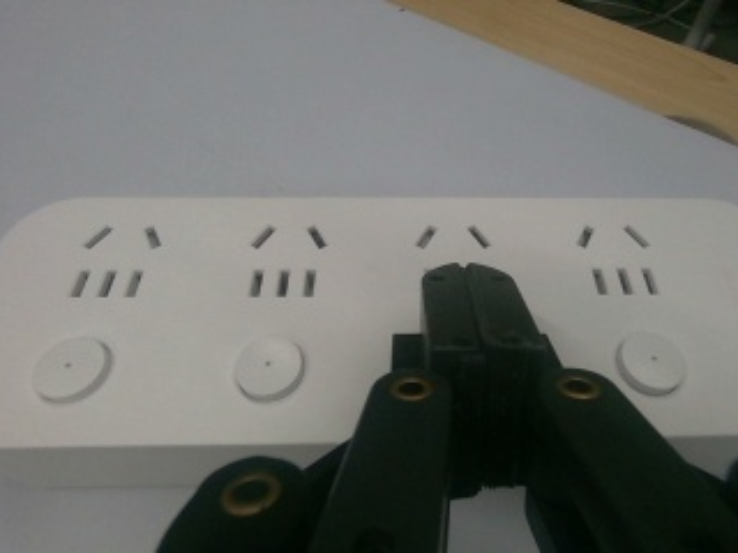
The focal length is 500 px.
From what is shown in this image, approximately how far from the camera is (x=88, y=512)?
12.5 cm

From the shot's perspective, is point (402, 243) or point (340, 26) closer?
point (402, 243)

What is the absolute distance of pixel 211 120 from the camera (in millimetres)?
207

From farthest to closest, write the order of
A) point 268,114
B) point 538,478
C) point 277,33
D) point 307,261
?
point 277,33 > point 268,114 > point 307,261 > point 538,478

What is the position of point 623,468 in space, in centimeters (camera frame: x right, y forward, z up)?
(2.9, 5.4, -2.2)

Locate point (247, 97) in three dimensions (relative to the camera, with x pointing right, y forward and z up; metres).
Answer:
(-0.050, 0.214, 0.075)

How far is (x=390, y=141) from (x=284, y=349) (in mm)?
113

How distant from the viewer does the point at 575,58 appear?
0.843ft

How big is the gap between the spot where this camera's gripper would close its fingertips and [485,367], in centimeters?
3.8

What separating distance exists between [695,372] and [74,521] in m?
0.147

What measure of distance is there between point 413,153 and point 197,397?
0.405 feet

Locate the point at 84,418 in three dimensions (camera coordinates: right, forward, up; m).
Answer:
(-0.057, 0.105, -0.029)

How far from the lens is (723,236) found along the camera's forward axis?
0.125m

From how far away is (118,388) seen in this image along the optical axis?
0.109m

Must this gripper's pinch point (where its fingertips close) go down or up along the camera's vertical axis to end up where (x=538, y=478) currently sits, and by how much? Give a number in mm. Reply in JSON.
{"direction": "down", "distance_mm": 23}

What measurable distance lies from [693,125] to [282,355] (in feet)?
0.736

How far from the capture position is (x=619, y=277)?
0.392 ft

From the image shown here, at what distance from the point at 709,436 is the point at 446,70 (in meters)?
0.179

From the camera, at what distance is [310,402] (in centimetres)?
10.5

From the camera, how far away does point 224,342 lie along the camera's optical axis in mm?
114

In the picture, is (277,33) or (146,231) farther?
(277,33)

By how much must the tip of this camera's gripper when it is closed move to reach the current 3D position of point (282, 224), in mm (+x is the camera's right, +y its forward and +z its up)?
(-40, 21, 20)

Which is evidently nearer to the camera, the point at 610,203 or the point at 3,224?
the point at 610,203

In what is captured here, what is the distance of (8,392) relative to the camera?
0.109 meters

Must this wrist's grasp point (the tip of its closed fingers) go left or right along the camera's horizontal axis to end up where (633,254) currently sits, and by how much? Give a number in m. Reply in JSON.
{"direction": "right", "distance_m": 0.050}

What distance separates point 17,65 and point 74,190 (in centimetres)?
9.2

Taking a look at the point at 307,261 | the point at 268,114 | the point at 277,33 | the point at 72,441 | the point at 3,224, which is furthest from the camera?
the point at 277,33
